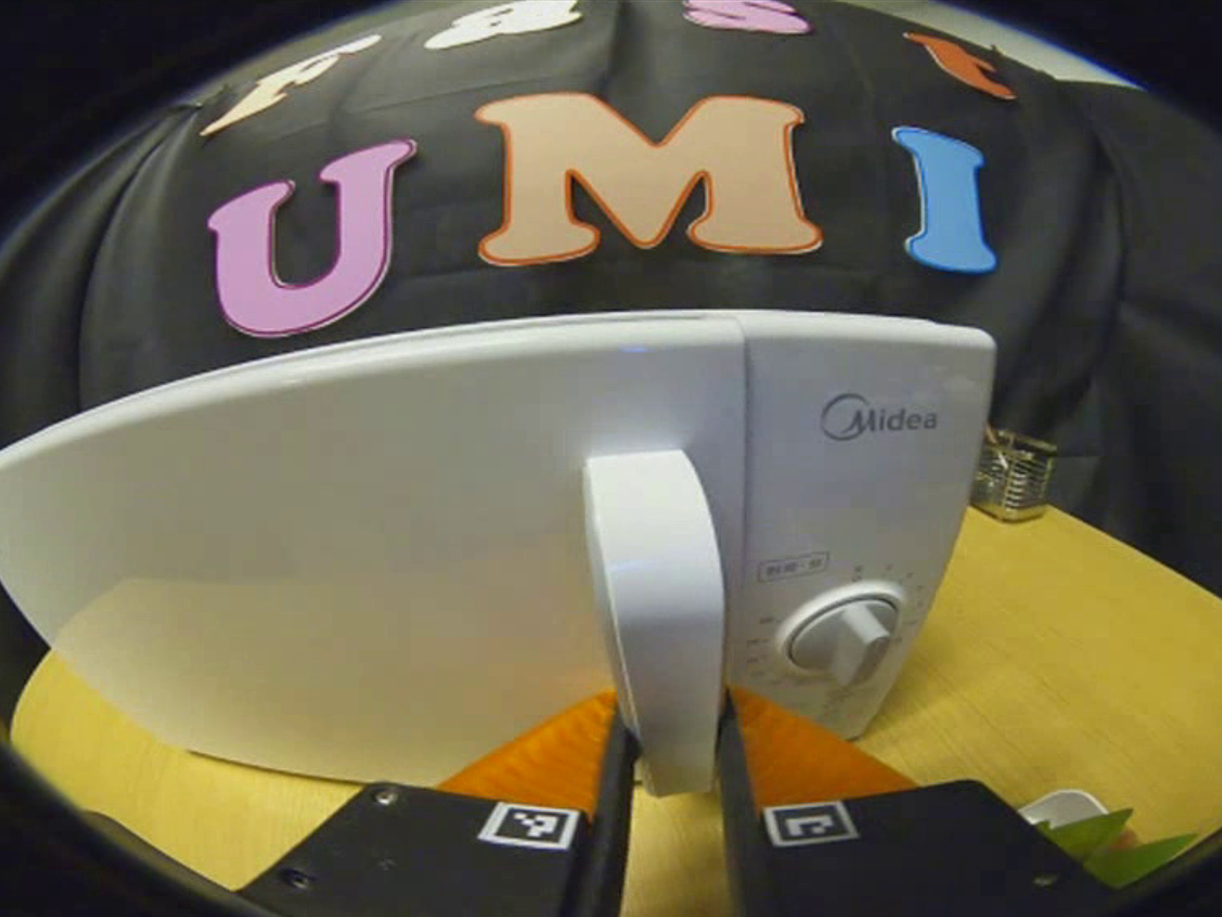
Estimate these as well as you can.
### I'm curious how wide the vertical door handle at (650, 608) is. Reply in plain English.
Probably around 0.023 meters.

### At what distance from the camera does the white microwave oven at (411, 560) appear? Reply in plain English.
0.116 meters or so.

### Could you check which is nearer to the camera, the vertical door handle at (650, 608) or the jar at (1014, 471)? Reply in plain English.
The vertical door handle is closer to the camera.

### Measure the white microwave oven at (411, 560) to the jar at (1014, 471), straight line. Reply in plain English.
Estimated: 0.538 meters.

